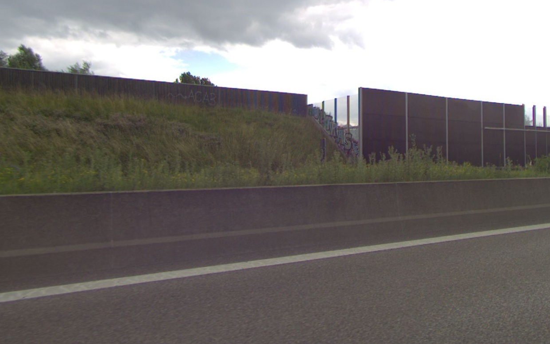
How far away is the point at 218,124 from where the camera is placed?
119 ft

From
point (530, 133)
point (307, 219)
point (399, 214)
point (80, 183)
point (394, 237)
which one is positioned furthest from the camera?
point (530, 133)

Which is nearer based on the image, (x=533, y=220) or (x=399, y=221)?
(x=399, y=221)

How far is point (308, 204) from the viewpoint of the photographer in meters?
7.09

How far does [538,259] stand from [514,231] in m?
2.10

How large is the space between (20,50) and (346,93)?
3121 cm

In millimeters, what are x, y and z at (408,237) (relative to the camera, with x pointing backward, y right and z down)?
(-7434, 2279, 1060)

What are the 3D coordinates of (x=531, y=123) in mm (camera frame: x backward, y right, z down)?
(-45580, 27404, -4957)

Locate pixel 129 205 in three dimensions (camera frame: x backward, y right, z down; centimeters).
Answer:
(-578, -189, 42)

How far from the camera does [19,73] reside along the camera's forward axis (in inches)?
1283

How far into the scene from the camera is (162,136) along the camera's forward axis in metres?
32.0

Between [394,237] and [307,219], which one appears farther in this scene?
[394,237]

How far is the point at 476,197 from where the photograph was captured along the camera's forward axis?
919cm

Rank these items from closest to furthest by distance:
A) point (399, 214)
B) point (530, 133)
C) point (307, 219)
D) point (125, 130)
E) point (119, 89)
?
point (307, 219)
point (399, 214)
point (125, 130)
point (119, 89)
point (530, 133)

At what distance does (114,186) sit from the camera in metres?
6.02

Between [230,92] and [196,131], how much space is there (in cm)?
832

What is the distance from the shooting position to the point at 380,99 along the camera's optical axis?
3509cm

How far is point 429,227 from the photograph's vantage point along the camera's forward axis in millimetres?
8328

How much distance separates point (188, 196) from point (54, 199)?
5.45 ft

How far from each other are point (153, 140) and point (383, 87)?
61.0ft

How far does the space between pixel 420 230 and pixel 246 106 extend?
34277 mm

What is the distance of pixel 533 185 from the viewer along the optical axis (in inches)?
403

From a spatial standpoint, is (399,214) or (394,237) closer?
(394,237)
